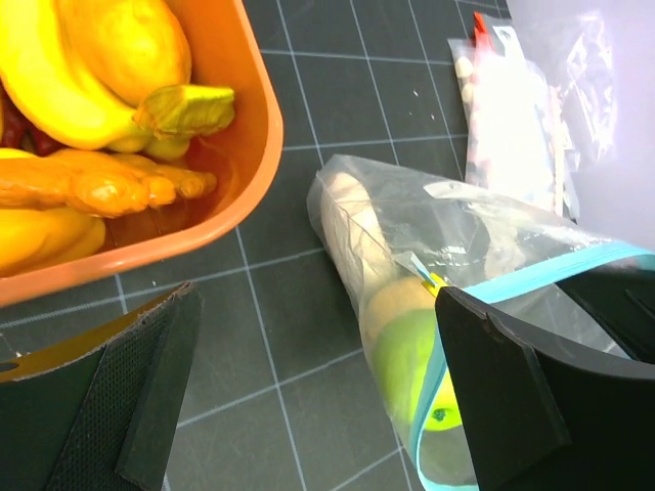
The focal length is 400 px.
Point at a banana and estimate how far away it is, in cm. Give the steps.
Pixel: (48, 82)
Edges: (21, 111), (84, 64)
Span in pixels = √((84 - 21)² + (111 - 64)²) = 79 px
True span ≈ 4.5 cm
Depth = focal length · true span / span in pixels = 400 · 4.5 / 79 = 22.8 cm
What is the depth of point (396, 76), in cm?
50.6
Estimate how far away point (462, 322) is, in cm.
12.5
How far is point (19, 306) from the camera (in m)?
0.276
